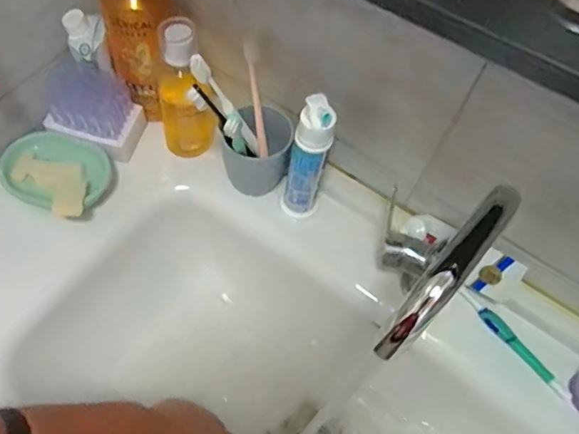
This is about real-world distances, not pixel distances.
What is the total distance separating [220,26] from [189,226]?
0.24m

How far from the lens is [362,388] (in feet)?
2.09

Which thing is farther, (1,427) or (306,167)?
(306,167)

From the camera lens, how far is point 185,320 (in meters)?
0.63

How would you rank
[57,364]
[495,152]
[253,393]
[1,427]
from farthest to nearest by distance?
[253,393] > [57,364] > [495,152] > [1,427]

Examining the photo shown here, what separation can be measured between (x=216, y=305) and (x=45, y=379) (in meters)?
0.23

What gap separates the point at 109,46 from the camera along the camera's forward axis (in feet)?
1.91

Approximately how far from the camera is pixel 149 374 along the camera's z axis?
60.5cm

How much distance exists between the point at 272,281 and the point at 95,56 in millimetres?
358

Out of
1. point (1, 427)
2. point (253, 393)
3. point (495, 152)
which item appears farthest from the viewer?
point (253, 393)

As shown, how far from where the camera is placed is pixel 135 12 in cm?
53.4

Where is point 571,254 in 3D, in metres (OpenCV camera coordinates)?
(0.252, 0.035, 0.487)

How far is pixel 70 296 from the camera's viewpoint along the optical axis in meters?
0.56

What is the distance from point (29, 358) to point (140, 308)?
0.14 meters

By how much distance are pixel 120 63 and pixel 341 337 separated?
0.44 meters

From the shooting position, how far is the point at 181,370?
62.0 centimetres

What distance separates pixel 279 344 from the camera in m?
0.65

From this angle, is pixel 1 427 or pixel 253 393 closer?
pixel 1 427

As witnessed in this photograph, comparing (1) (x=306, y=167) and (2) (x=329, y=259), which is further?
(2) (x=329, y=259)

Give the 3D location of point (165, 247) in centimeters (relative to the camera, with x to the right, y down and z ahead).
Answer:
(-15.8, 3.9, 61.2)

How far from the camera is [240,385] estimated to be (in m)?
0.64

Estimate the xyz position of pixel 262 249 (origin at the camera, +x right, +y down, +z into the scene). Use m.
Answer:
(-0.039, 0.042, 0.650)

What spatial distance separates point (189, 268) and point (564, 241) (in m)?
0.40
